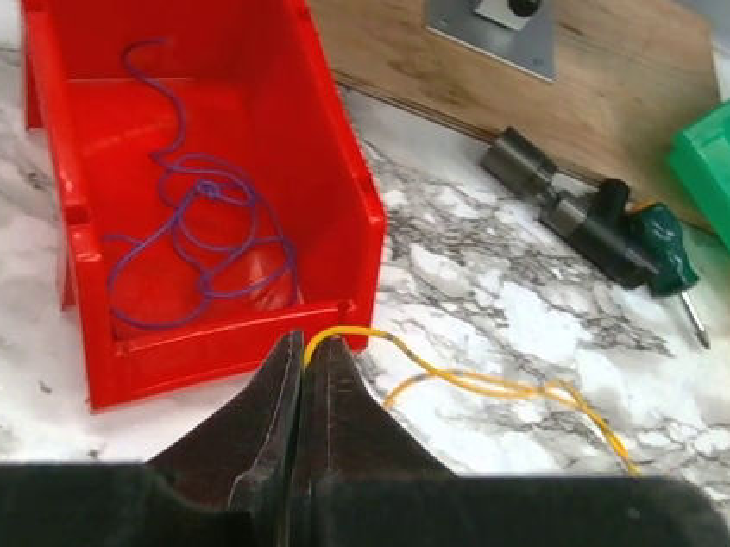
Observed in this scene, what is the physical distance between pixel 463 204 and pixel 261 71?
0.143 metres

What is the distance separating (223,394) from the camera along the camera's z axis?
0.975ft

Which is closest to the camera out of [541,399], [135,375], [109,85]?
[135,375]

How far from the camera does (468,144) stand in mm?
424

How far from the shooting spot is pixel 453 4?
449 mm

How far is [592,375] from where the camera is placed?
39.1cm

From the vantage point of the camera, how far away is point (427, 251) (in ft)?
1.237

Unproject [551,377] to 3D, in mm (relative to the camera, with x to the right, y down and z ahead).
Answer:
(103, 57, 378)

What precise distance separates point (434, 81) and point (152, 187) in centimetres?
19.0

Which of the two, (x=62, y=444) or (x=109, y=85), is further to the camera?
(x=109, y=85)

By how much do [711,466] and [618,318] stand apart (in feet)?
0.330

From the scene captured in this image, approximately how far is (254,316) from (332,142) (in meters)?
0.080

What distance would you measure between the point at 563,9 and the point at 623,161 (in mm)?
131

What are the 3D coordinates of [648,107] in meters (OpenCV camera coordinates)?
(0.208, -0.122, 0.501)

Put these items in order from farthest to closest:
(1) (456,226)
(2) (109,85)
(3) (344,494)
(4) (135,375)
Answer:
(1) (456,226), (2) (109,85), (4) (135,375), (3) (344,494)

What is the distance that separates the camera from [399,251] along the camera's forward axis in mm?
369

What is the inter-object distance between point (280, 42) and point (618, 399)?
27.0cm

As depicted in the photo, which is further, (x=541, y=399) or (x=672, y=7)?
(x=672, y=7)

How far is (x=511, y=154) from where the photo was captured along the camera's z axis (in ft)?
1.315

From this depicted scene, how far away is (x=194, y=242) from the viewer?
306 mm

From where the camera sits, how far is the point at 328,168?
291 mm

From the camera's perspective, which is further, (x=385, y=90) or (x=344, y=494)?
(x=385, y=90)

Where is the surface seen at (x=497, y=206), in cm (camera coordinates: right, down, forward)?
(8.1, -4.1, 41.4)
